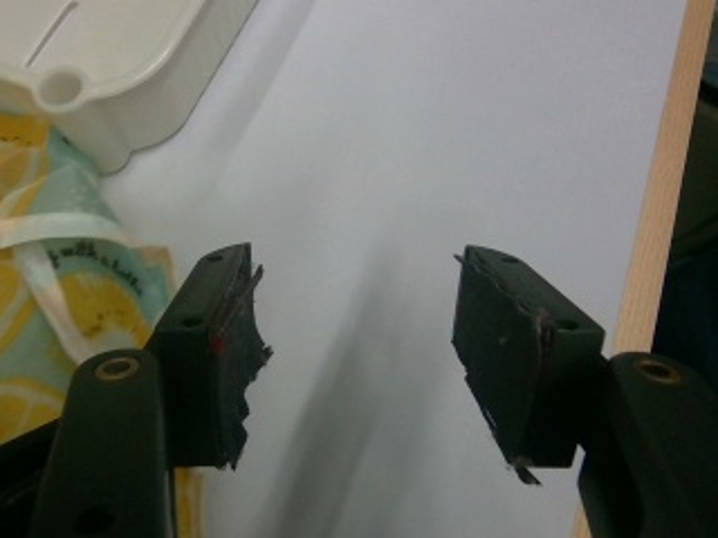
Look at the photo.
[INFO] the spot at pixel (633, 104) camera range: 196 mm
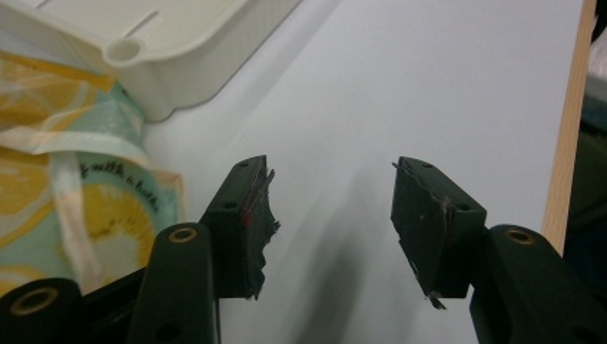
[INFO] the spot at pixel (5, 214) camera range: 83 mm
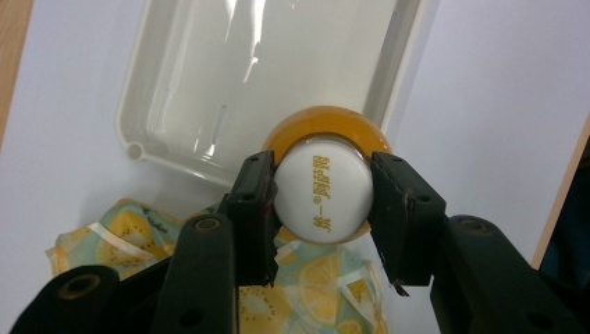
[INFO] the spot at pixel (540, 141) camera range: 251 mm
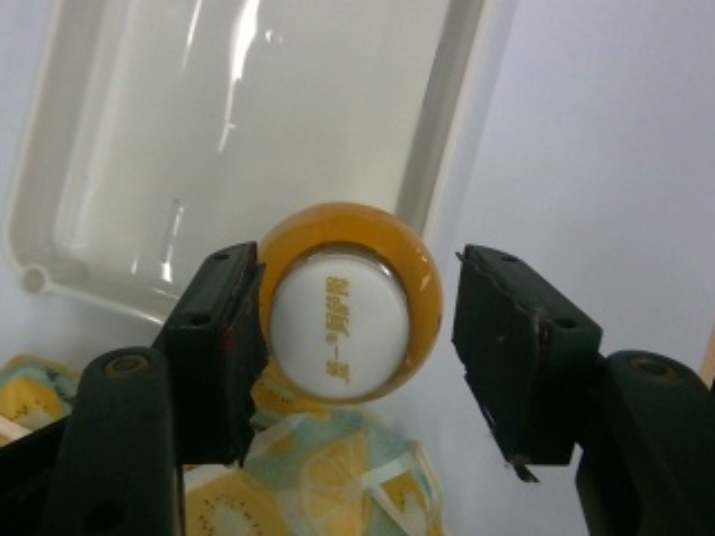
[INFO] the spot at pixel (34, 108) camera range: 223 mm
